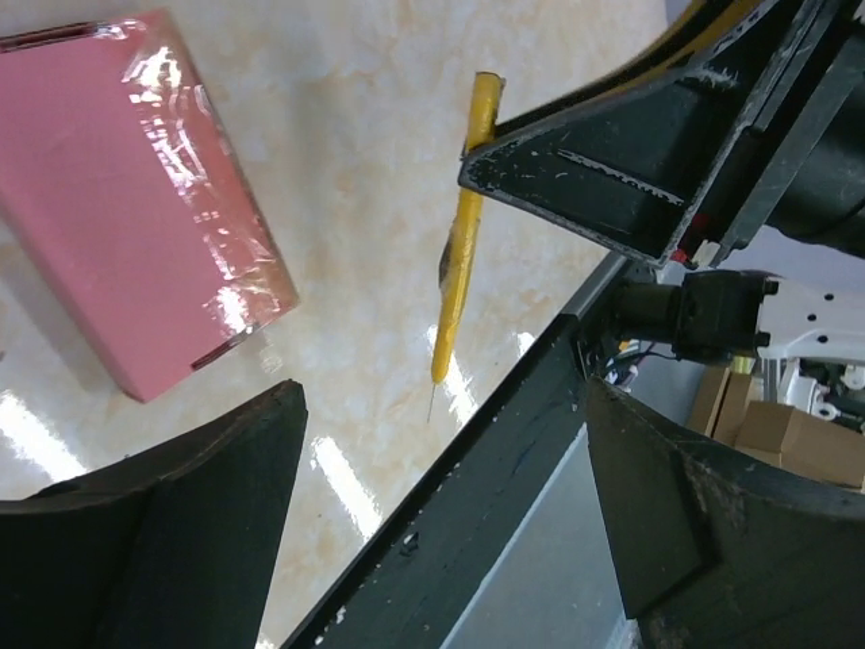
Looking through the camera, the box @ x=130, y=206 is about 19.3 centimetres away.
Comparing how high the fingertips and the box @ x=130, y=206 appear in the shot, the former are lower.
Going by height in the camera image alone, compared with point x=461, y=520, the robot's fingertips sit higher.
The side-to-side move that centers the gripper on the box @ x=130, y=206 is 11.6 centimetres to the left.
